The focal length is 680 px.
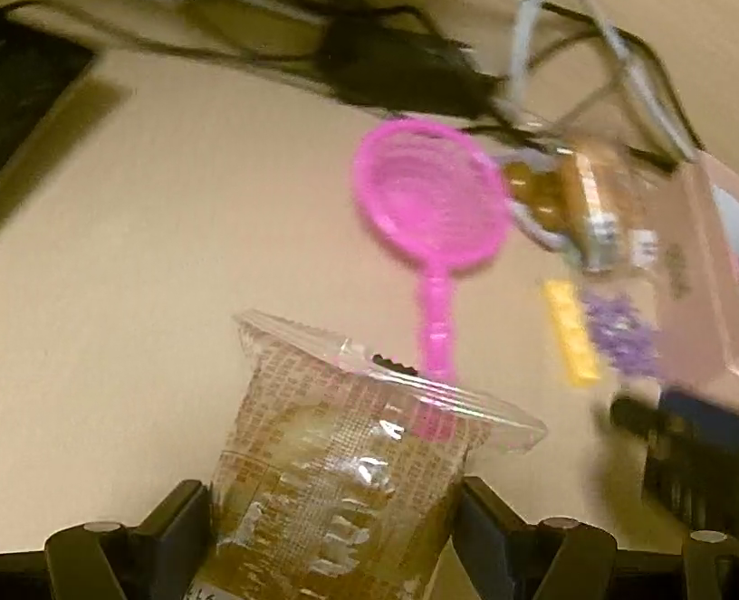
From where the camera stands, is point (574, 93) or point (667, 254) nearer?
point (667, 254)

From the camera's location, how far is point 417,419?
0.137 metres

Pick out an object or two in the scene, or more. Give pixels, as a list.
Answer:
- clear-wrapped pastry packet [335,503]

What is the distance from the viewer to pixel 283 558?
0.415 feet

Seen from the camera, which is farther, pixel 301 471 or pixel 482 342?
pixel 482 342

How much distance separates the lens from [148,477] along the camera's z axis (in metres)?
0.216

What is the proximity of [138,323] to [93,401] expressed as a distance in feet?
0.129

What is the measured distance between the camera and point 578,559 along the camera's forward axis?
0.088m

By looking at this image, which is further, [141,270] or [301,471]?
[141,270]

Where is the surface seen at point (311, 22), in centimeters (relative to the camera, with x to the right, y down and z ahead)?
(-3.8, -19.3, 44.4)

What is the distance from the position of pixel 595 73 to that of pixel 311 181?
0.252 m

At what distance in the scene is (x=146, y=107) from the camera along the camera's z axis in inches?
13.05

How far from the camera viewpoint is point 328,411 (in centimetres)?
13.6

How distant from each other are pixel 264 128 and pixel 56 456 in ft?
0.707

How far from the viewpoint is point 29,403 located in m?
0.213

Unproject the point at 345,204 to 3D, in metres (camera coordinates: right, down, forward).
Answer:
(-0.012, -0.049, 0.344)

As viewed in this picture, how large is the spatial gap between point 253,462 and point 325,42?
0.333m

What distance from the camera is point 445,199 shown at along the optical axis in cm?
35.9
